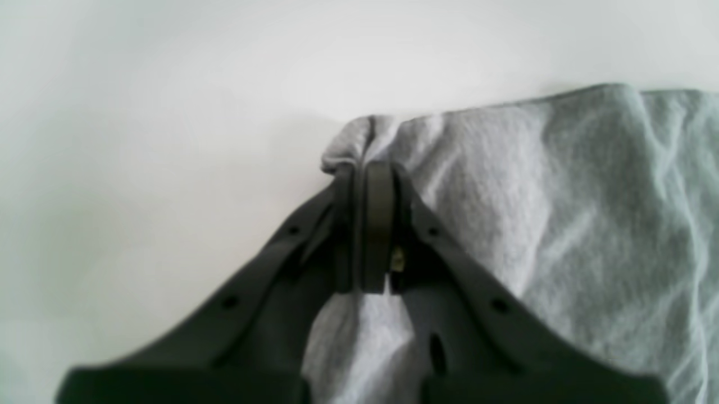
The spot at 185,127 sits 0.114 m from the camera.
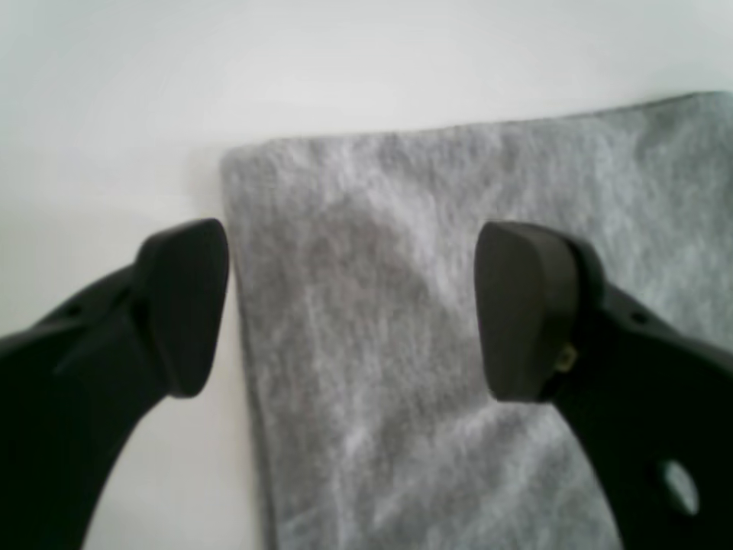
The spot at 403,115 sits 0.139 m from the camera.
